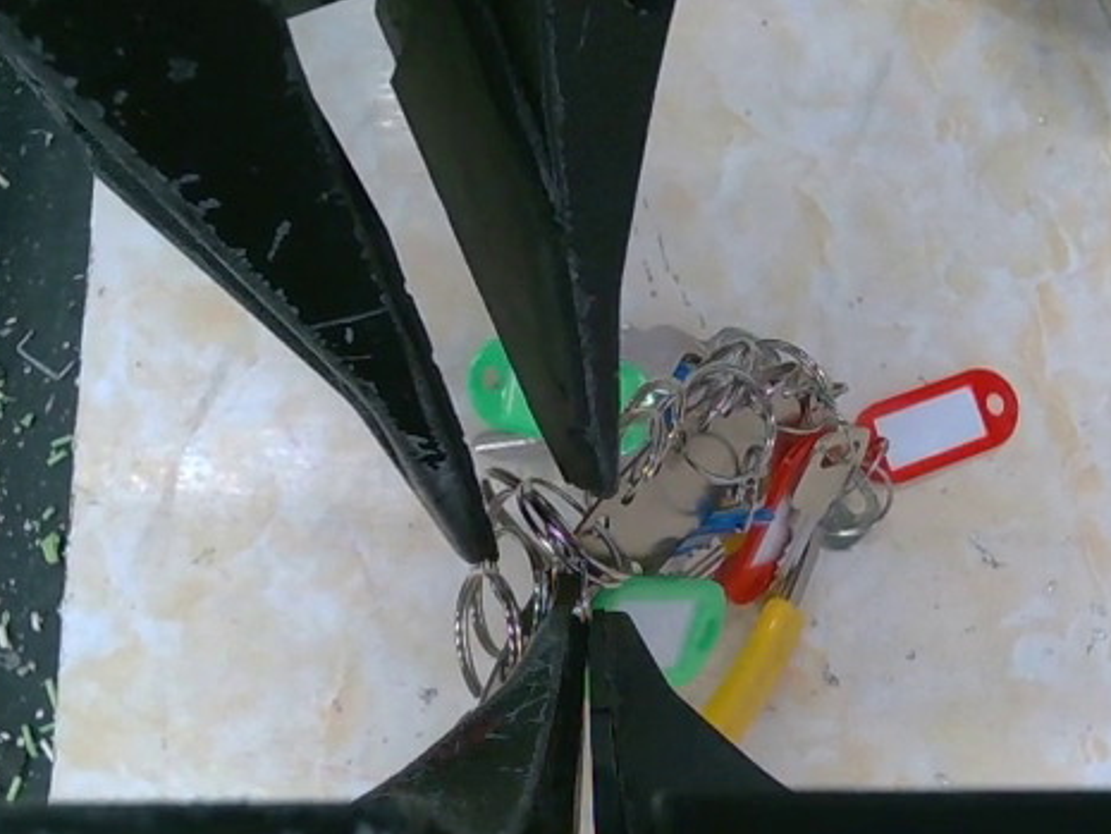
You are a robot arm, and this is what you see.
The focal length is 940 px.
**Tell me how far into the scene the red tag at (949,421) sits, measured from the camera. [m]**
Somewhere near 0.248 metres.

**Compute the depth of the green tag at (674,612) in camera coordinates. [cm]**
It's 17.1 centimetres away.

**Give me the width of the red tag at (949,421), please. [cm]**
2.2 centimetres or so.

